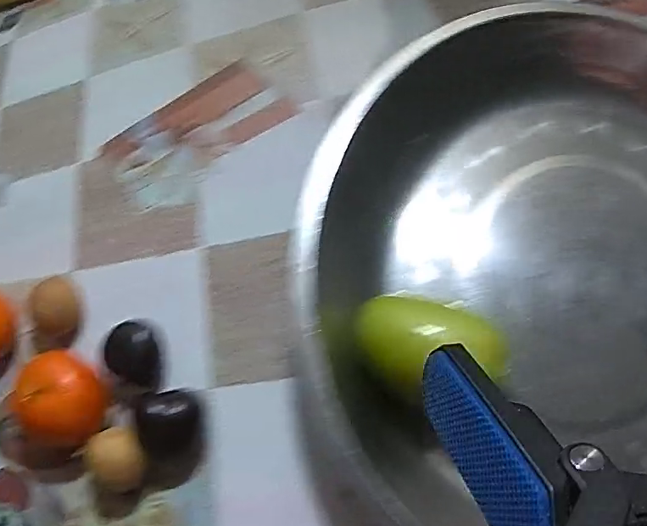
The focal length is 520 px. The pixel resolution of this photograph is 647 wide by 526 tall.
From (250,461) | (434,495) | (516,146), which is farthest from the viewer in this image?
(516,146)

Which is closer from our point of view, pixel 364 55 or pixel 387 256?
pixel 387 256

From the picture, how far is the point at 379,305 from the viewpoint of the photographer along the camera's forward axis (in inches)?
6.98

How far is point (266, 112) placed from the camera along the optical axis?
241mm

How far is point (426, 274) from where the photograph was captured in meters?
0.204

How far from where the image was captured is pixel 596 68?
20.8 cm

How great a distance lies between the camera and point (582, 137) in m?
0.213

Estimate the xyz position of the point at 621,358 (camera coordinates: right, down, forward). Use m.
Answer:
(0.120, 0.040, 0.181)

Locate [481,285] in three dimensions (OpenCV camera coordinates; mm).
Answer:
(63, 10, 200)

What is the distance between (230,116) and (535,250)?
155 mm

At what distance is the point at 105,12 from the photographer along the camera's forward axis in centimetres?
28.6

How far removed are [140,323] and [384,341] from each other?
0.095m

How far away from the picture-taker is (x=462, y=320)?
165 mm

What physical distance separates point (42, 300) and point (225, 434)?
9.7 cm

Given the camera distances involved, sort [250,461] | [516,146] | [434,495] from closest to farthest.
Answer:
[434,495] < [250,461] < [516,146]

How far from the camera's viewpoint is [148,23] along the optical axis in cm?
27.6

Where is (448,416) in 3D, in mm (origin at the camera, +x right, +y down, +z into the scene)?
(27, 32, 105)

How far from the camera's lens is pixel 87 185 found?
0.243 metres

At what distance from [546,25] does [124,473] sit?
0.835 ft

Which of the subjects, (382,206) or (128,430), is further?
(382,206)

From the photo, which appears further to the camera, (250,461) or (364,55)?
(364,55)

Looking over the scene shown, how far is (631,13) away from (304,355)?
25.2 centimetres

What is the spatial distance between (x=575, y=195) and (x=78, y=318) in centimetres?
22.3
